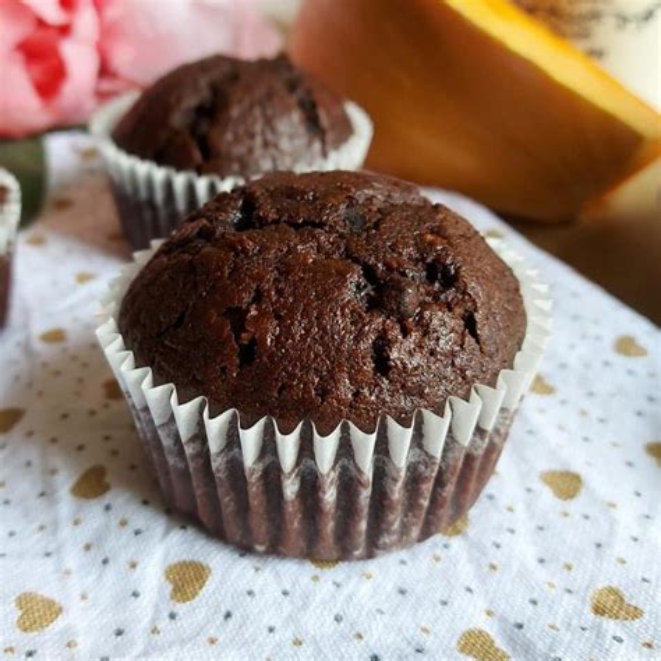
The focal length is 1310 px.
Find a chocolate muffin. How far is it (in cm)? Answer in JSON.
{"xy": [324, 364], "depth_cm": 19.4}
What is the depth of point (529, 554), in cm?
21.1
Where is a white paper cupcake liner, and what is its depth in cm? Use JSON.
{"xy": [331, 466], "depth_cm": 19.6}
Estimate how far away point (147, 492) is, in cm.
22.0
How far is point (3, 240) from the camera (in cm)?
26.0
